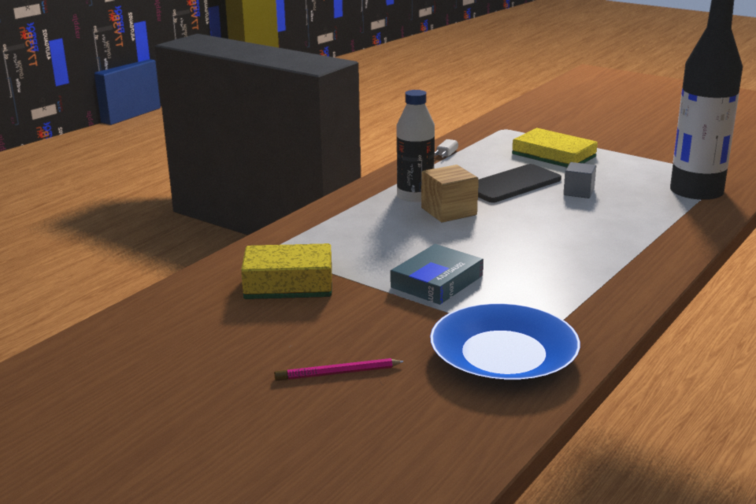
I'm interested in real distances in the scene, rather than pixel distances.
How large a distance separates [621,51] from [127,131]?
2.39 metres

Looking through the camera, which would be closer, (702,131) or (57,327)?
(702,131)

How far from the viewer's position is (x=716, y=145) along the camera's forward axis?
1372 millimetres

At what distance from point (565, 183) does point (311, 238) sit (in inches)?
15.10

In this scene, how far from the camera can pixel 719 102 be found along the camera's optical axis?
1345mm

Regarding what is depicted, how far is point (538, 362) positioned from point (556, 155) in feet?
1.95

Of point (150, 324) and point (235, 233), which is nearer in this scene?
point (150, 324)

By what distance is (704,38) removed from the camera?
4.390 ft

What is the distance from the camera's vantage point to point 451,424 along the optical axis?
927 mm

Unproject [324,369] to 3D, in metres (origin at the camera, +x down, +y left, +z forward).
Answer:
(0.120, 0.054, 1.001)

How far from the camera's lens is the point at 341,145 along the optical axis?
2641mm

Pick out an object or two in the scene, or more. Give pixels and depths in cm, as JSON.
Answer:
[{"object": "pencil", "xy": [335, 368], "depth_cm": 100.2}]

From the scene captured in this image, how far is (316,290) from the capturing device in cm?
115.2

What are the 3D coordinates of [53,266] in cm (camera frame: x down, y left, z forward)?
(4.0, 89.0, 269.9)

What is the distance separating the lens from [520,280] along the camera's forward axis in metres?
1.19

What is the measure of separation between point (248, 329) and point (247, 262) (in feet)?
0.32

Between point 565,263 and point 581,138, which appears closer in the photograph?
point 565,263

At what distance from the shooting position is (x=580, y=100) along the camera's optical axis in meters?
1.85
